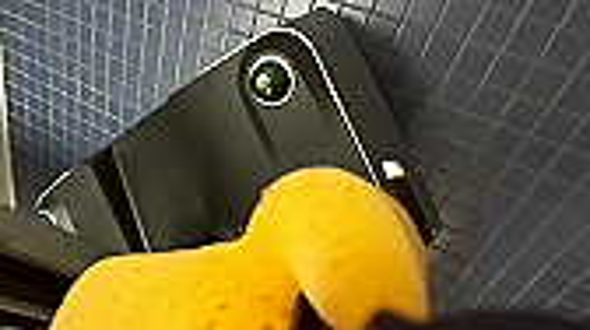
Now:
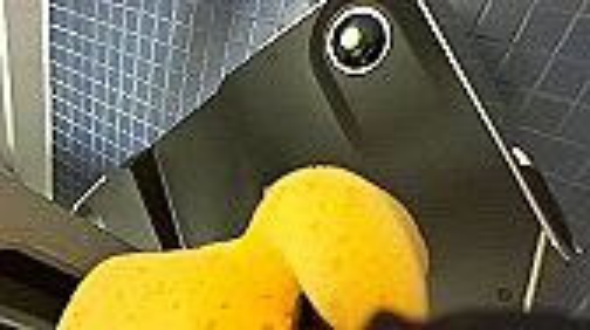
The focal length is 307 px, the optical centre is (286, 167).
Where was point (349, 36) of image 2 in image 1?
[262, 80]
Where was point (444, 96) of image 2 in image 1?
[332, 128]
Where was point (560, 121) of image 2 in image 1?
[453, 127]
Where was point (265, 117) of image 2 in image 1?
[205, 132]
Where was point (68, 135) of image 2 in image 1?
[26, 121]
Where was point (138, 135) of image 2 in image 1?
[100, 124]
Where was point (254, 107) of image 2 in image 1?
[196, 123]
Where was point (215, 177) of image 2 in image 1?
[169, 175]
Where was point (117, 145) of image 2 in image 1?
[75, 131]
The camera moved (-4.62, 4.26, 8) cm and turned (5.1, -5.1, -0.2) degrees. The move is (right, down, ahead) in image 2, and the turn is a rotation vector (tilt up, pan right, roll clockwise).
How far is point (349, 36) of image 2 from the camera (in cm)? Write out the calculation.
Match in image 1: (262, 80)
Lens distortion: small
With the camera's turn undone = (262, 80) rotated by (-5.1, 5.1, 0.2) degrees = (290, 109)
Parallax in y = 109 − 36 = 73 px
Pixels from centre = 109 − 167 = -58 px
Depth = (focal length × move down − pixels from centre × move ahead) ÷ parallax = (307 × 4.26 − (-58) × 8) ÷ 73 = (1307.82 − (-464)) ÷ 73 = 1771.82 ÷ 73 = 24.3 cm
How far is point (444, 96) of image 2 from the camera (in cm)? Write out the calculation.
Match in image 1: (332, 128)
Lens distortion: small
With the camera's turn undone = (332, 128) rotated by (-5.1, 5.1, 0.2) degrees = (360, 155)
Parallax in x = 360 − 444 = -84 px
Pixels from centre = 360 − 286 = 74 px
Depth = (focal length × move right − pixels from centre × move ahead) ÷ parallax = (307 × (-4.62) − 74 × 8) ÷ (-84) = (-1418.34 − 592) ÷ (-84) = -2010.34 ÷ (-84) = 23.9 cm
